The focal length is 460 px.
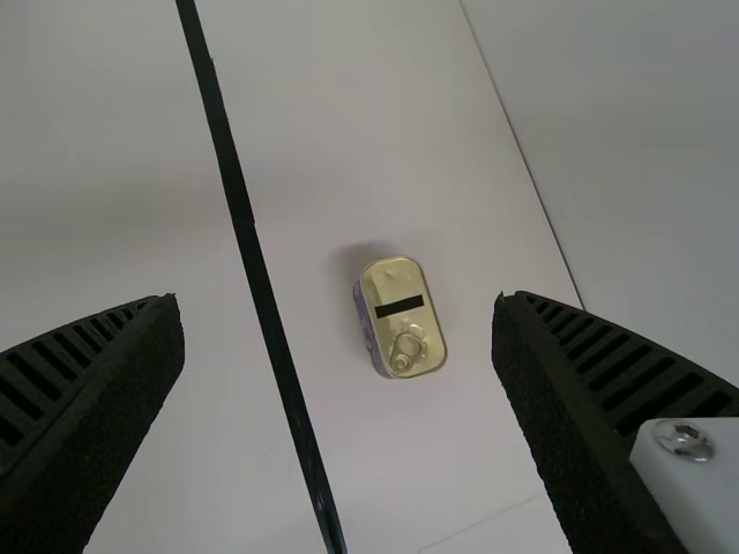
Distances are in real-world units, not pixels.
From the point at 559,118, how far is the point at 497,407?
11.42 inches

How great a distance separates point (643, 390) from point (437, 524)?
36.4 cm

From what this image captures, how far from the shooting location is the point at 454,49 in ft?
1.720

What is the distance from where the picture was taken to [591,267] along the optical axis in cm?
45.5

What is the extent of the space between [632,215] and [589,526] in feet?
1.303

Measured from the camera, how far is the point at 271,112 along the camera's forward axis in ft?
1.469

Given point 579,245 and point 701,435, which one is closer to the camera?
point 701,435

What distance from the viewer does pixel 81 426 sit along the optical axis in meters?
0.071

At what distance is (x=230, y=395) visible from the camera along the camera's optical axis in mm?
372

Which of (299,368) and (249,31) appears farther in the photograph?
(249,31)

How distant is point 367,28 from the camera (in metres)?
0.502

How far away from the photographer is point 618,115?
15.25 inches

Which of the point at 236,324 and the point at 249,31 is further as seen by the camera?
the point at 249,31

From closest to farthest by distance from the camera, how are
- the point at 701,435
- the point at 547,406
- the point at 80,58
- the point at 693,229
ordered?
the point at 701,435, the point at 547,406, the point at 693,229, the point at 80,58

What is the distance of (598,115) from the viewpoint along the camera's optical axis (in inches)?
15.97

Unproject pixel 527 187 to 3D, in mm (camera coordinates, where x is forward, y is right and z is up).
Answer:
(496, 172, 97)

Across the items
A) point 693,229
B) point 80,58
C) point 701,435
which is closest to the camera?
point 701,435

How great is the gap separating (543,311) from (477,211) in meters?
0.385

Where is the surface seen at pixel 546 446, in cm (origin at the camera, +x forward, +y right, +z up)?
(8.3, 3.3, -3.1)

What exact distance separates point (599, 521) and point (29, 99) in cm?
50.9

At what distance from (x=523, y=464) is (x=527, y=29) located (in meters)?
0.429

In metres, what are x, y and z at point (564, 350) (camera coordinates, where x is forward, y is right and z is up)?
(0.088, 0.038, -0.014)

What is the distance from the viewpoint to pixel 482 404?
1.378 feet
